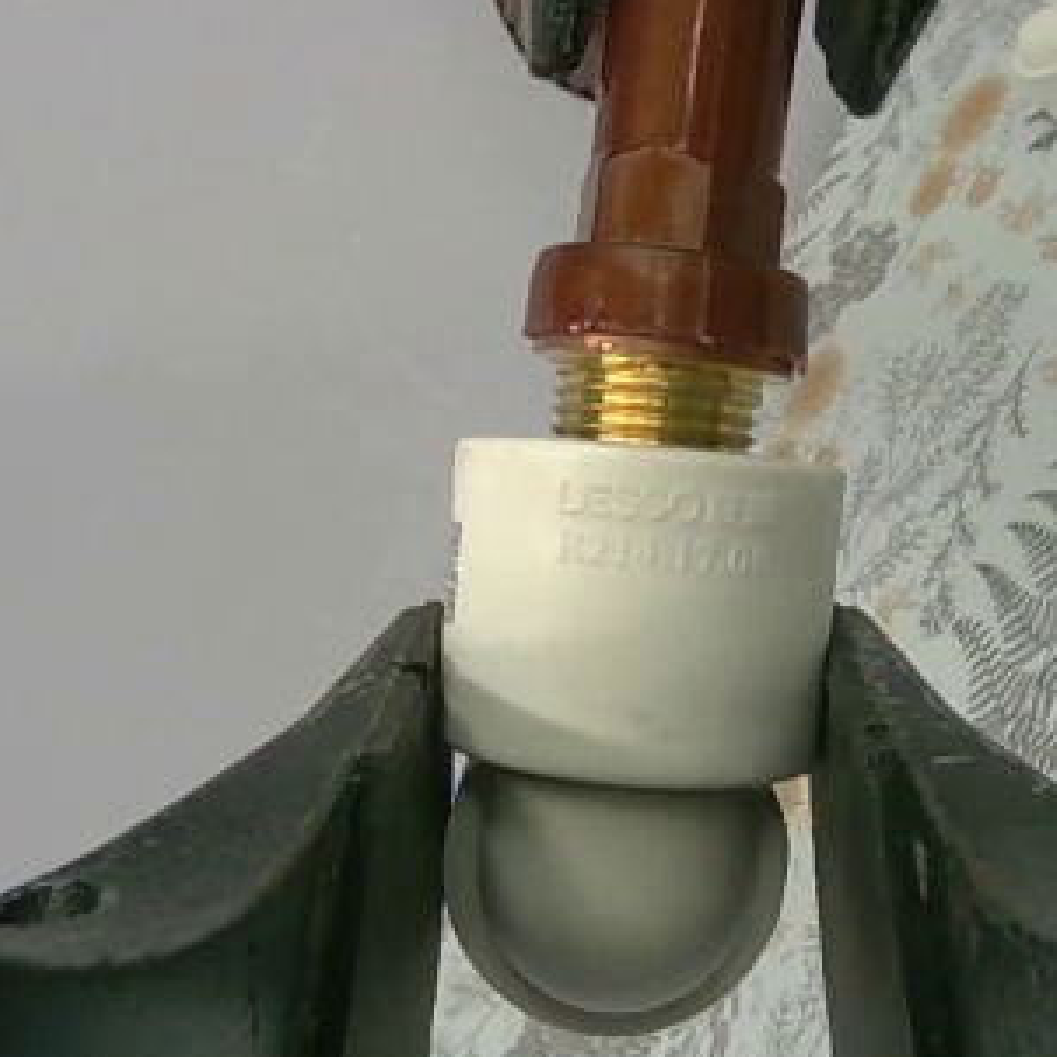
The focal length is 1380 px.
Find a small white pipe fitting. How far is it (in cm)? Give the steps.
Position in the image: (645, 589)
Edge pixels: (607, 1035), (651, 448)
Apparent span = sqrt((651 - 607)^2 + (1035 - 448)^2) = 589 px
True span: about 5.4 cm
Distance = focal length * true span / apparent span = 1380 * 5.4 / 589 = 12.7 cm
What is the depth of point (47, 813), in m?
0.660
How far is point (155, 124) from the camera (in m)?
0.626
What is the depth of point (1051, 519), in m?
0.463
